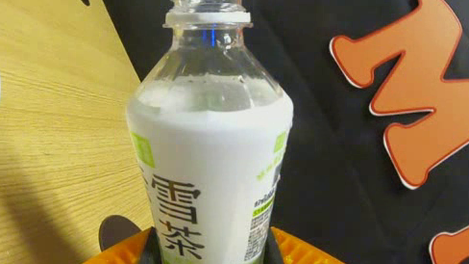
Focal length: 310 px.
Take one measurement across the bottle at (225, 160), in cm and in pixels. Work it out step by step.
Actual span ≈ 4.5 cm
Endpoints: (135, 145), (279, 170)
Apparent span = √((279 − 135)² + (170 − 145)²) = 146 px
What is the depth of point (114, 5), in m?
0.654
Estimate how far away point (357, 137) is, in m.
0.503
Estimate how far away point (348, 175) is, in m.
0.501
